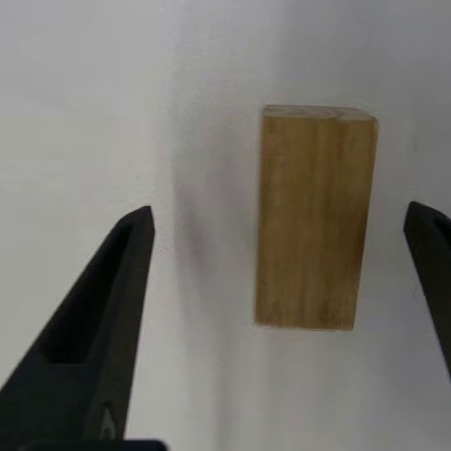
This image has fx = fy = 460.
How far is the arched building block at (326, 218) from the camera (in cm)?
12.0
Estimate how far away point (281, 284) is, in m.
0.12
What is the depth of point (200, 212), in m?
0.15
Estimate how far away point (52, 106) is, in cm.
13.8
